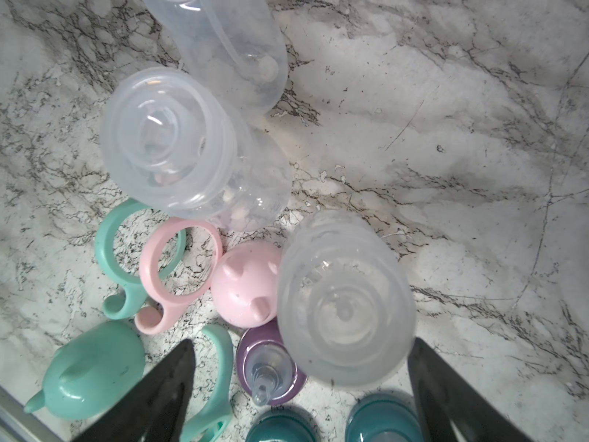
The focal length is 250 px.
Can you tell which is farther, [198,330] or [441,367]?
[198,330]

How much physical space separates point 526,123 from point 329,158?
0.17m

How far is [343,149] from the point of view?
0.742 feet

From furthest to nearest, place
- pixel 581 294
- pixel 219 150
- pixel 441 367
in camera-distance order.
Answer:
pixel 581 294, pixel 219 150, pixel 441 367

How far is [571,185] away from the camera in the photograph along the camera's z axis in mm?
204

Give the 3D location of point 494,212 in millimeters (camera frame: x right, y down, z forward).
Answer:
(176, -7, 211)

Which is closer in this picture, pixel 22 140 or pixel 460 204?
pixel 460 204

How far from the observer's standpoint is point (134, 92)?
94 millimetres

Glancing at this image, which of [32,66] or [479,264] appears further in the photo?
[32,66]

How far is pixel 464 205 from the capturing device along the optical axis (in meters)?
0.21

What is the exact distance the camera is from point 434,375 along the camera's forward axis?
77mm

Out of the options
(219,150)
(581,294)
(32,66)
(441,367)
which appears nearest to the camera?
(441,367)

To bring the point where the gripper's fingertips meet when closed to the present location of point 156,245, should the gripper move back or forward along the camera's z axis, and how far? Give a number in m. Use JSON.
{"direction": "forward", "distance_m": 0.086}

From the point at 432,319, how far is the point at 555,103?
205 millimetres

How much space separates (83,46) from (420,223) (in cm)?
37.4

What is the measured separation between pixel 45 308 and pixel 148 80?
0.951 feet

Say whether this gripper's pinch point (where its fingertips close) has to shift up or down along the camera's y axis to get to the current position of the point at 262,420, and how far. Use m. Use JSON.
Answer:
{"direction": "down", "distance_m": 0.118}

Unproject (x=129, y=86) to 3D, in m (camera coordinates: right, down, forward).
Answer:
(-0.062, -0.047, 0.094)

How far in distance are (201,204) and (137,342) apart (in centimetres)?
21.4

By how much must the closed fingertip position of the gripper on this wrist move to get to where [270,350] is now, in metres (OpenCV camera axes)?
(-0.024, 0.055, 0.119)

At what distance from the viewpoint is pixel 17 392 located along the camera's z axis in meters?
0.26

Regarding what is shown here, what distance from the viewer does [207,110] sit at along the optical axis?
97 mm

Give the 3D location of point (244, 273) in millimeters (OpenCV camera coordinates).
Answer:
(-37, 36, 188)

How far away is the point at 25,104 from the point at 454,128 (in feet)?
1.41

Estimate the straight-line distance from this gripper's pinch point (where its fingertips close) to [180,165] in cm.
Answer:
8.4

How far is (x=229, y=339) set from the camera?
231 mm

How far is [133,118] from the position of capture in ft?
0.31
